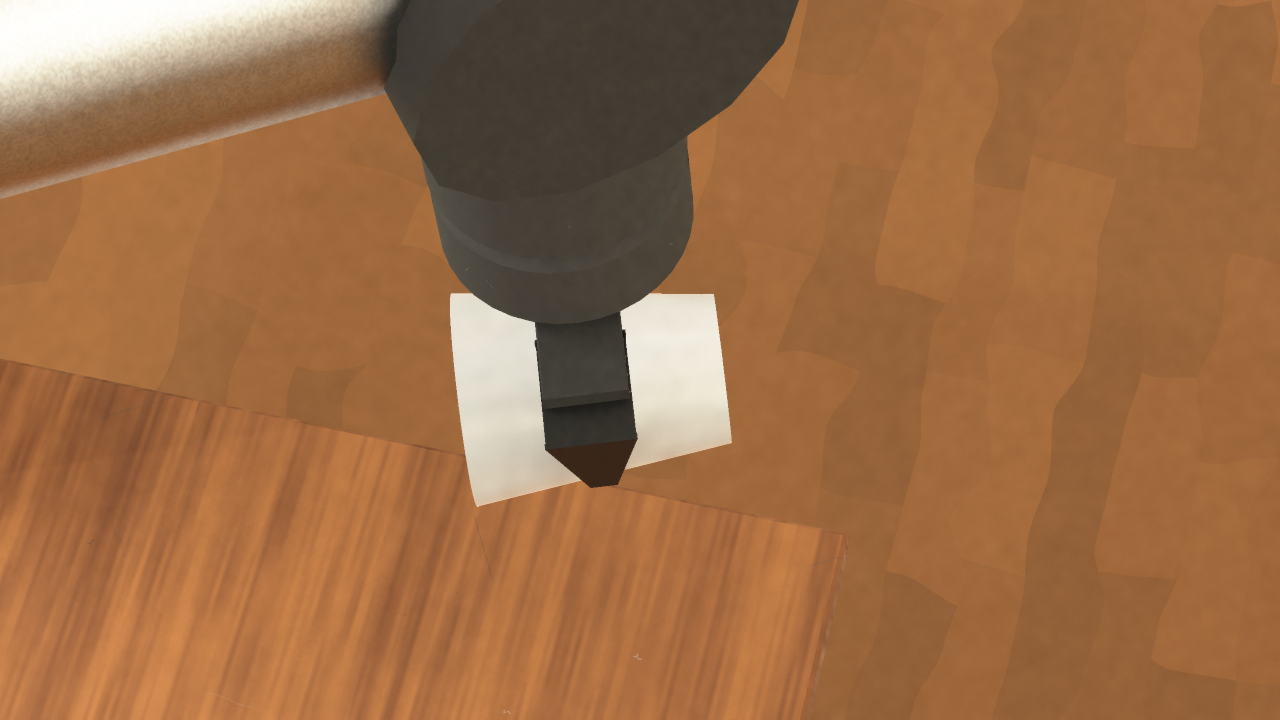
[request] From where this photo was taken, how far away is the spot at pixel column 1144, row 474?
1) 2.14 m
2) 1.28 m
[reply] 1
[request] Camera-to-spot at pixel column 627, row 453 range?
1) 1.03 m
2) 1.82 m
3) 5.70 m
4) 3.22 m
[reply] 1
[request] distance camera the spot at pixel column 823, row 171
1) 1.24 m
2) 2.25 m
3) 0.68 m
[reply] 2
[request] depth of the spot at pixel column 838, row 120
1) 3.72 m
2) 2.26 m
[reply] 2
